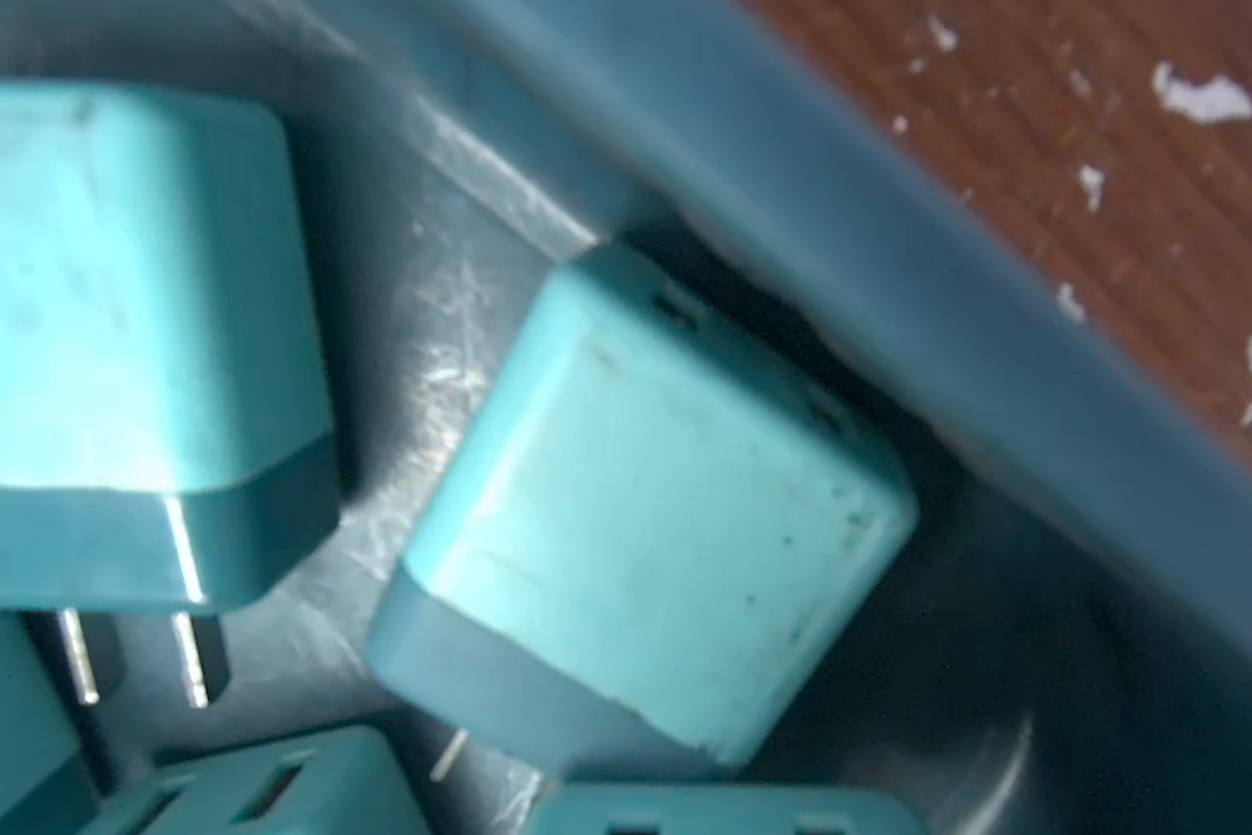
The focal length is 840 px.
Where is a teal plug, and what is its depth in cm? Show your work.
Pixel: (10, 307)
Opposite edges: (5, 608), (26, 83)
Apparent size = √((26 − 5)² + (608 − 83)²) = 525 px
Actual size ≈ 4.5 cm
Depth = focal length × actual size ÷ apparent size = 840 × 4.5 ÷ 525 = 7.2 cm
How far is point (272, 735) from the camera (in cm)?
12.4
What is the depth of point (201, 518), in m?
0.082
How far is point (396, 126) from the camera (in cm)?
9.3
